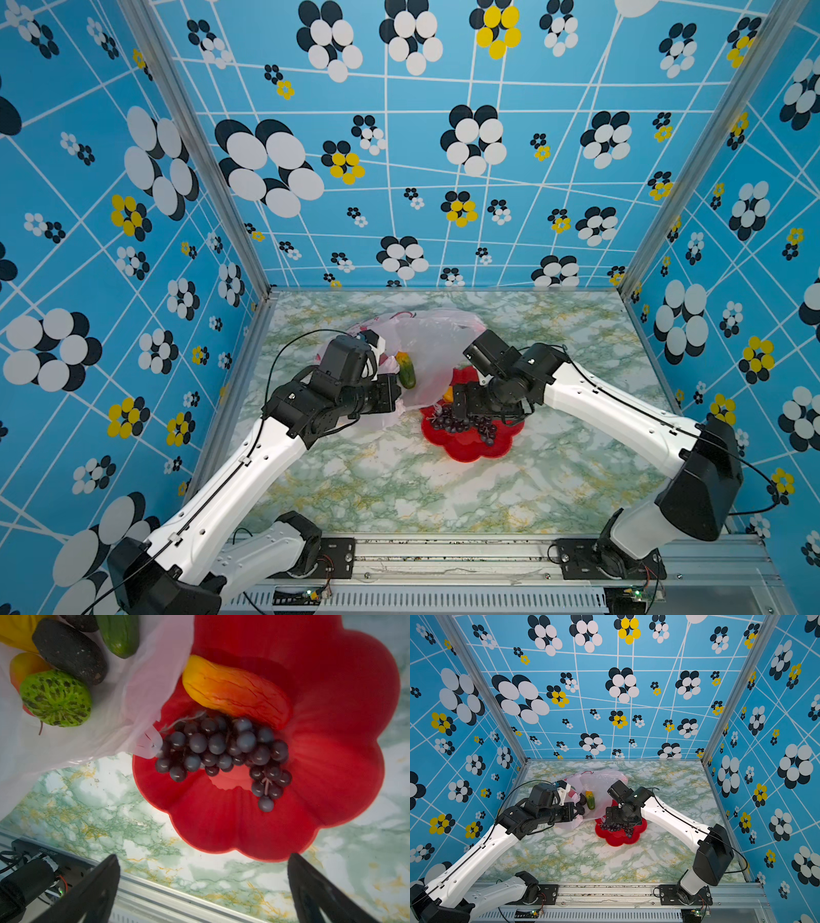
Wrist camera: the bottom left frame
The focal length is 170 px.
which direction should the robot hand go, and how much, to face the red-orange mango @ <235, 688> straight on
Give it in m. right: 0.034, then up: 0.075
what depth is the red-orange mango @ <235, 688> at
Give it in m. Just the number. 0.166
